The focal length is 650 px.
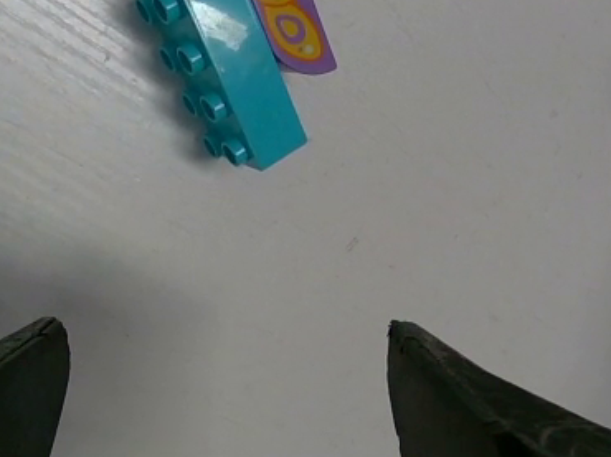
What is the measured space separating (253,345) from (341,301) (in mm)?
43

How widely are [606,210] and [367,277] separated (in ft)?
0.52

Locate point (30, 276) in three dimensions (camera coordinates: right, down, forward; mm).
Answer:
(-89, 15, 203)

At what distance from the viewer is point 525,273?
0.34 metres

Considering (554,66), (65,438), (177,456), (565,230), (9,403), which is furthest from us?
(565,230)

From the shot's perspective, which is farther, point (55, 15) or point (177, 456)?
point (177, 456)

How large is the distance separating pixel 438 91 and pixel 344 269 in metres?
0.08

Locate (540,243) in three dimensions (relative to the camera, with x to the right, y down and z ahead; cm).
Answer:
(11.7, 0.8, 33.6)

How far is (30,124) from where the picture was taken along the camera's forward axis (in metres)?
0.19

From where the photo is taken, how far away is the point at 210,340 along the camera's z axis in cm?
24.6

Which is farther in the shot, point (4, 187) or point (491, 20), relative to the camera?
point (491, 20)

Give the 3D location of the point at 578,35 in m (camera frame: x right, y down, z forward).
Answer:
(0.125, -0.088, 0.312)

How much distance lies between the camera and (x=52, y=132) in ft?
0.65

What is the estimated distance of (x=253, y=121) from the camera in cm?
19.9

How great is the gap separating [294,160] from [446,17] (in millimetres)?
87

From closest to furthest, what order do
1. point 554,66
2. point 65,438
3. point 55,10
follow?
1. point 55,10
2. point 65,438
3. point 554,66

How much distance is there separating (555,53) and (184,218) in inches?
7.51

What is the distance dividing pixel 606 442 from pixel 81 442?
19.5 cm

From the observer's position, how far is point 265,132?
0.20 meters

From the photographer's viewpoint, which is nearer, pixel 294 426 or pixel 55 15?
pixel 55 15

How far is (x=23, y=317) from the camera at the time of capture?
20.5cm

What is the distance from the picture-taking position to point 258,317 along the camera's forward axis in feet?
0.83

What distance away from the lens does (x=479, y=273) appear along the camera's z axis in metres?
0.32
